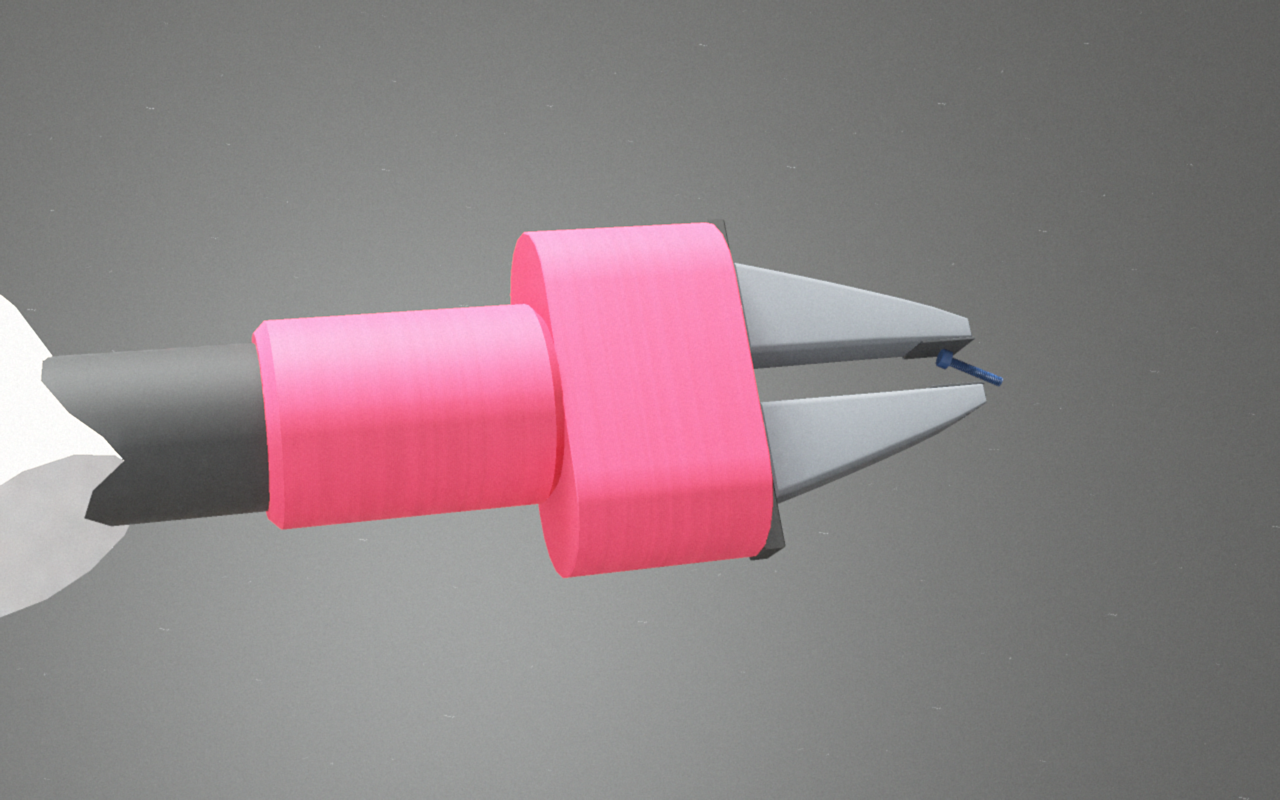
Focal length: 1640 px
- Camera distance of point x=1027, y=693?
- roughly 1.3 metres
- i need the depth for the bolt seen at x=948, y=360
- roughly 0.5 metres
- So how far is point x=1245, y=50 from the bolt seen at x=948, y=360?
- roughly 1.4 metres
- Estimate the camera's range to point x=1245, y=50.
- roughly 1.7 metres
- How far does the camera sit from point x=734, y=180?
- roughly 1.6 metres
